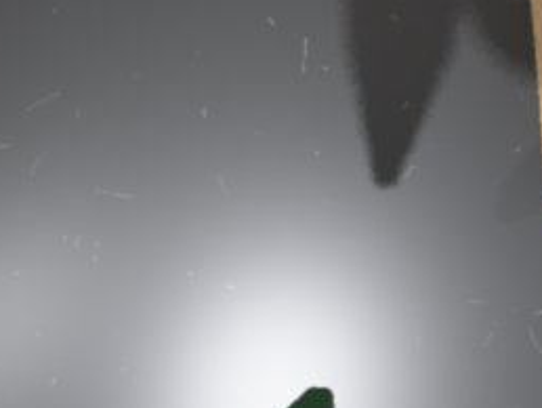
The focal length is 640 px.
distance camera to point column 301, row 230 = 206 mm.
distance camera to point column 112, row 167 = 212 mm.
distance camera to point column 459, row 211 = 194 mm.
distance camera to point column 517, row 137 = 183 mm.
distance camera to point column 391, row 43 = 182 mm.
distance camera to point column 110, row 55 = 200 mm.
